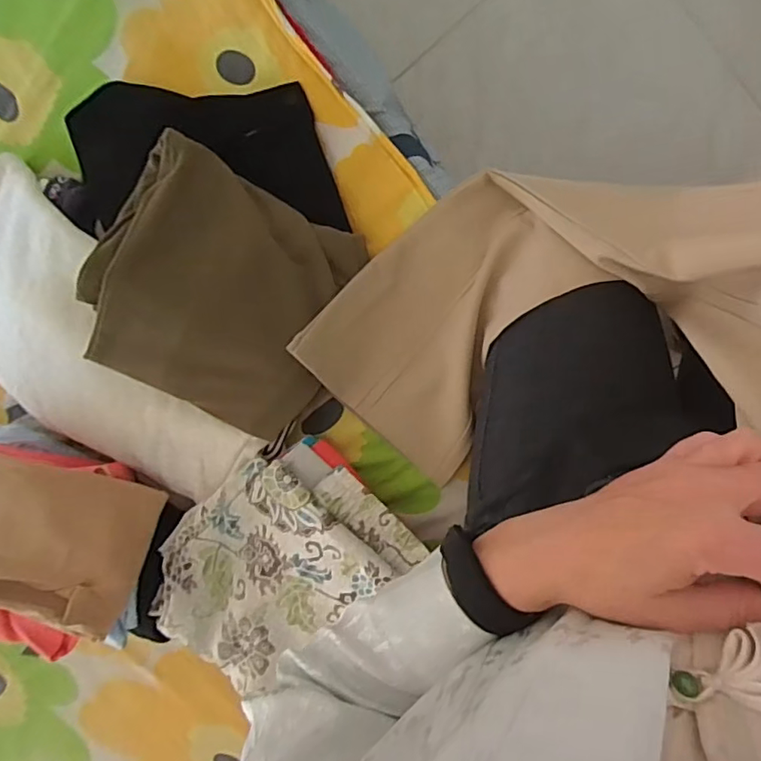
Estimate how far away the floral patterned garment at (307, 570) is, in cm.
62.0
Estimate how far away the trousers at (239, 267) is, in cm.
57.7
